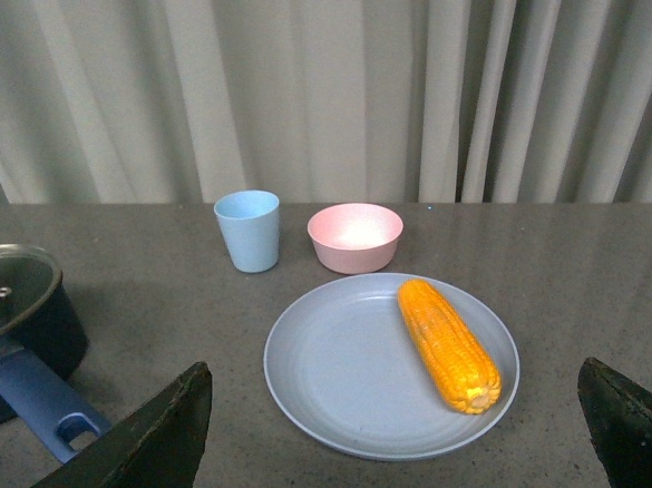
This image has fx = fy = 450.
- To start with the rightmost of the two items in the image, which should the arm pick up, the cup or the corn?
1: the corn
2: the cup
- 1
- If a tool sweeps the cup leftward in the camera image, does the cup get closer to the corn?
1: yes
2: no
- 2
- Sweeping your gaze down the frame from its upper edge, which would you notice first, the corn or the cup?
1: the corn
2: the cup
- 2
